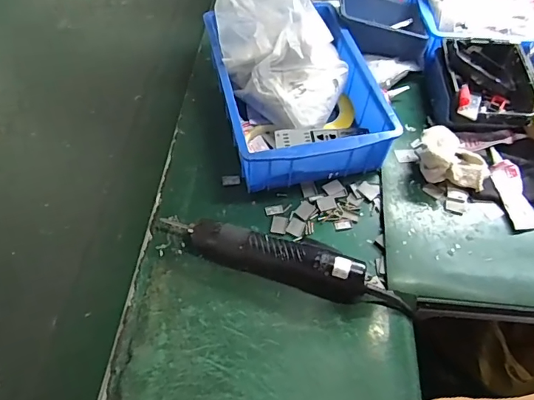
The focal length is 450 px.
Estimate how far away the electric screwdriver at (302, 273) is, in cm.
50.2
